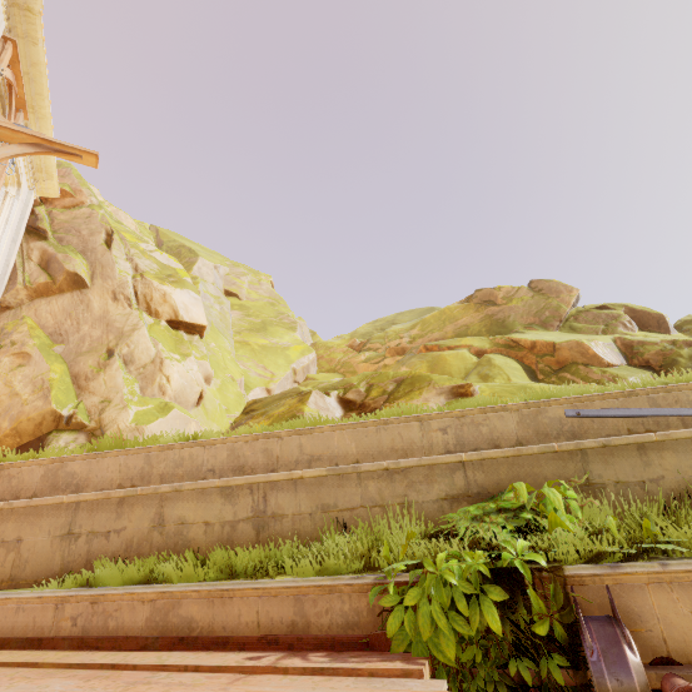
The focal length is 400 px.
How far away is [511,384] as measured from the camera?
9.35 m

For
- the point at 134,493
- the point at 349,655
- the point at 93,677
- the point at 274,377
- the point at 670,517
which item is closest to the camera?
the point at 349,655

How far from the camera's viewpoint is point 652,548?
3.24 metres

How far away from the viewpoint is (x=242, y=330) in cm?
1647

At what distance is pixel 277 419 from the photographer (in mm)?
9591

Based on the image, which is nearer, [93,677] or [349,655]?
[349,655]

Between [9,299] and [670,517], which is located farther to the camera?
[9,299]

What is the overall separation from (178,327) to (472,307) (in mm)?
12142

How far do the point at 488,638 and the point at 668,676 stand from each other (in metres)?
1.05

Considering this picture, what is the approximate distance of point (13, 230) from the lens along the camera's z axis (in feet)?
34.9

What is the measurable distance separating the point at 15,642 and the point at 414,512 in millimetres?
4308

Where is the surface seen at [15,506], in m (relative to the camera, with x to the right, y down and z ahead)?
(-4.43, 2.13, 5.73)

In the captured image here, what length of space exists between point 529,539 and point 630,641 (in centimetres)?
123

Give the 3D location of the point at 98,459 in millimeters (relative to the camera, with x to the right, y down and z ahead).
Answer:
(-3433, 1566, 5841)

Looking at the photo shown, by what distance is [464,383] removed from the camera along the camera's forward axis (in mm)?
9056

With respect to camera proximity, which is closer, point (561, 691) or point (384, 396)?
point (561, 691)

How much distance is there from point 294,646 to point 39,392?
8.11 m

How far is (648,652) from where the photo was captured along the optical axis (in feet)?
8.61

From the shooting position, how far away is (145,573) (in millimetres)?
4594

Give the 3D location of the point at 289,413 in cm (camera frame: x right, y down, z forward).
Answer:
(-129, 156, 955)

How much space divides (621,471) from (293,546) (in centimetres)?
381

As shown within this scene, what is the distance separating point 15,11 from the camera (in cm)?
761

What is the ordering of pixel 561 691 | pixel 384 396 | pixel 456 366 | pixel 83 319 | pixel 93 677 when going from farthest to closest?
pixel 456 366 → pixel 83 319 → pixel 384 396 → pixel 93 677 → pixel 561 691
